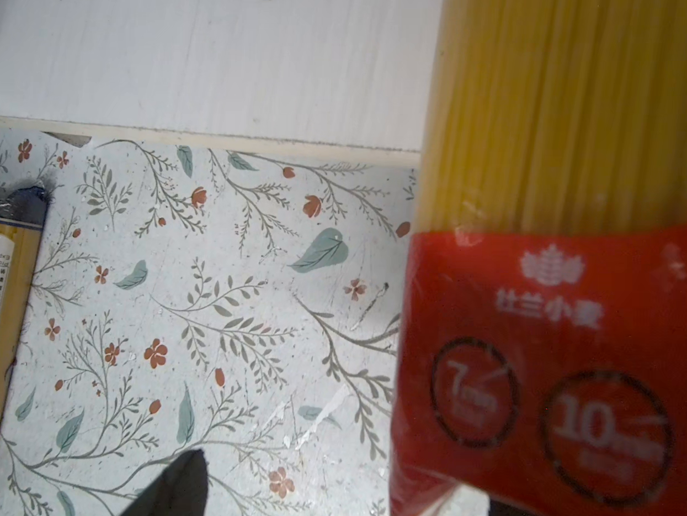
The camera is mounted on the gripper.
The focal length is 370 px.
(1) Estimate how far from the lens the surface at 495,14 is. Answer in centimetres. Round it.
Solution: The depth is 9 cm.
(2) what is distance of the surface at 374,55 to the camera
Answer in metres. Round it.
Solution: 0.13 m.
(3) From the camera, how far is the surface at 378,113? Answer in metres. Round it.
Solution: About 0.13 m.
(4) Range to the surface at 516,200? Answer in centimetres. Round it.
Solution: The depth is 8 cm.
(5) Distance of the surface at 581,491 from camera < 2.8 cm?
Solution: nope
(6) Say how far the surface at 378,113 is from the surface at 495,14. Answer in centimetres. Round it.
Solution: That's roughly 5 cm.
